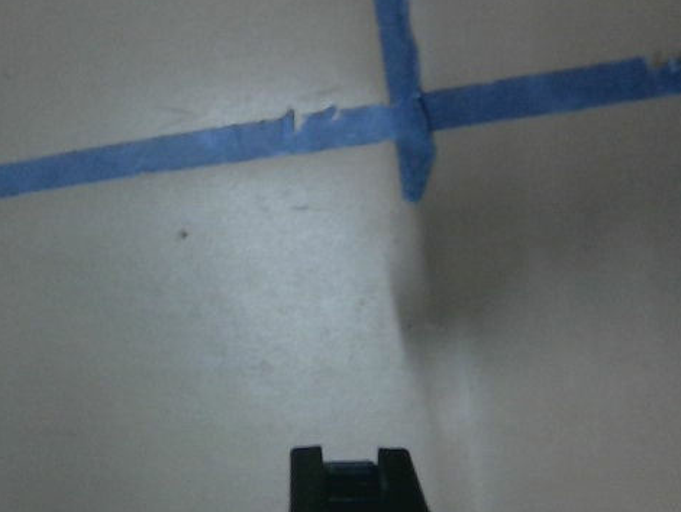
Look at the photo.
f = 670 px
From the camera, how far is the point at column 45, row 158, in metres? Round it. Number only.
0.20
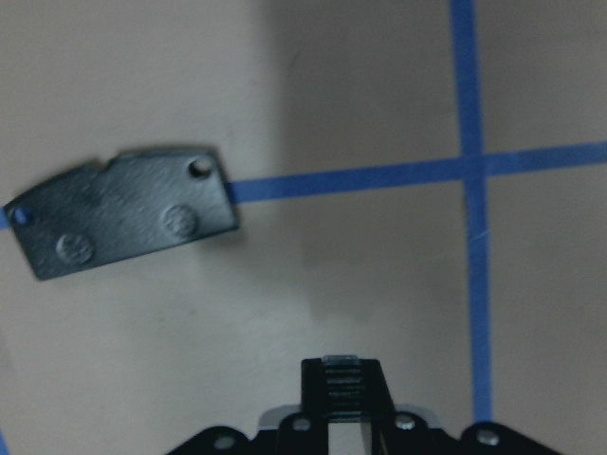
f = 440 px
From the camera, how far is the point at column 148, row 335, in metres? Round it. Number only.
0.20
